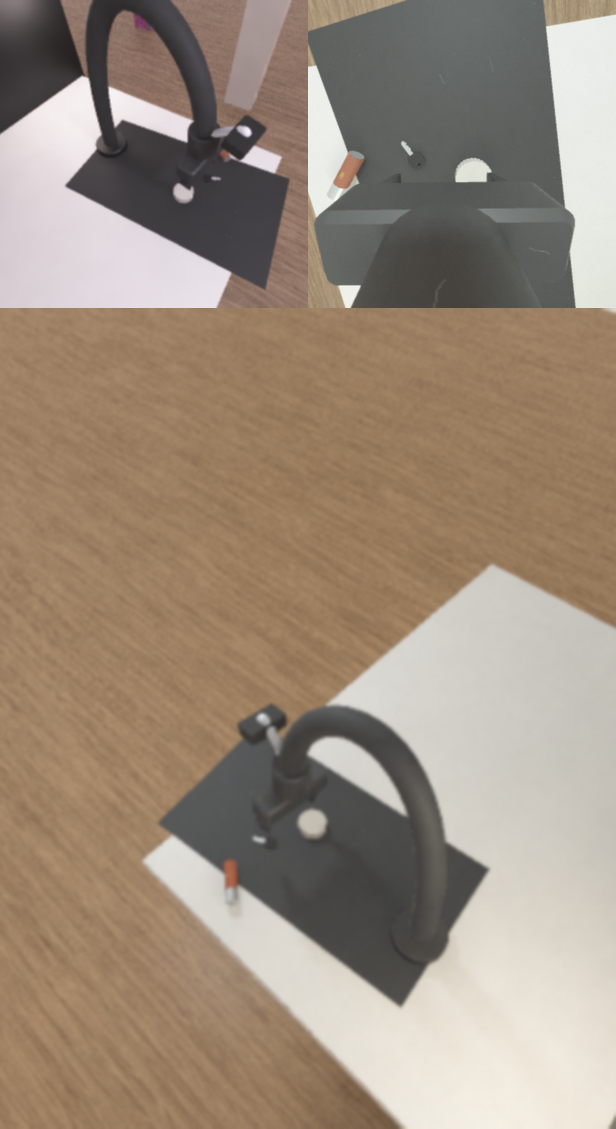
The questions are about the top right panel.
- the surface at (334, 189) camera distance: 20.8 cm.
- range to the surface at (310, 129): 21.0 cm.
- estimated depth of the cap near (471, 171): 22.0 cm.
